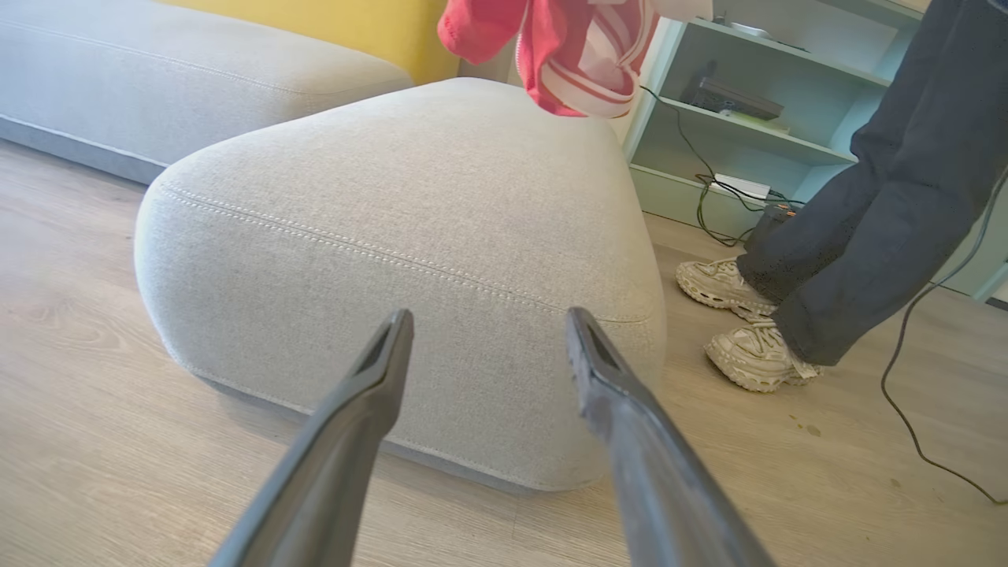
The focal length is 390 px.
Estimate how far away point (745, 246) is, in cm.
148.3
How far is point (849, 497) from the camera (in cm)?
64.2
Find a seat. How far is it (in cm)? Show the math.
Pixel: (410, 181)
Endpoints: (175, 163), (665, 348)
Apparent span = sqrt((665 - 175)^2 + (348 - 163)^2) = 524 px
Real span: about 51.8 cm
Depth = focal length * real span / apparent span = 390 * 51.8 / 524 = 38.6 cm
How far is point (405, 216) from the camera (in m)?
0.367
